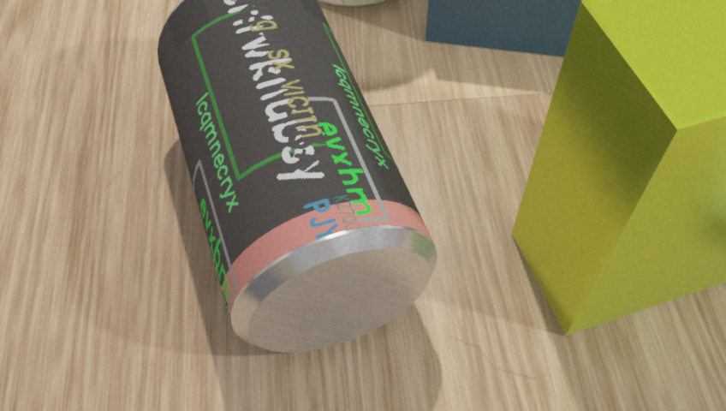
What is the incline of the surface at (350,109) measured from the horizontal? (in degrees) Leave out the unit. 41
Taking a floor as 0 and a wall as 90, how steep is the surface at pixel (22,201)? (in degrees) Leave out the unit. 0
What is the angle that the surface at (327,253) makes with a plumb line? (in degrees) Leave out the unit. 45
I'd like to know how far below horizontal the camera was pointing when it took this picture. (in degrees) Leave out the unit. 56
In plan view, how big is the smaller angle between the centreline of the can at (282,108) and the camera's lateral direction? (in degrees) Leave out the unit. 70
